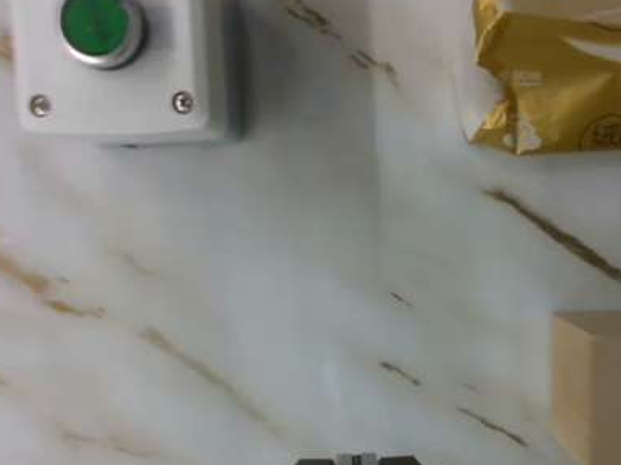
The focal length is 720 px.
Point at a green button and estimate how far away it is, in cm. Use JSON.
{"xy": [95, 16], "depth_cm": 24.9}
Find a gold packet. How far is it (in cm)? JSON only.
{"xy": [599, 66], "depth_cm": 29.0}
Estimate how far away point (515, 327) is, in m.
0.346
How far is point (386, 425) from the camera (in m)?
0.350
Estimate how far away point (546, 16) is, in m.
0.276
